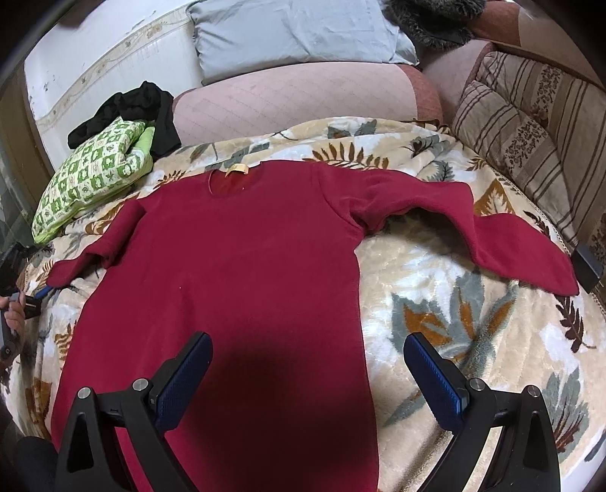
Prompt: Need depth of the spot at (x=166, y=351) from the camera. I need it in cm.
Response: 17.4 cm or so.

Prompt: Order the spot at (x=409, y=351) and the spot at (x=294, y=141) by distance to the camera: which is closest?
Response: Going with the spot at (x=409, y=351).

Prompt: Give me the direct distance from the spot at (x=484, y=274) to the leaf-patterned blanket seen at (x=436, y=288). I need it in cm.
Response: Around 6.6 cm.

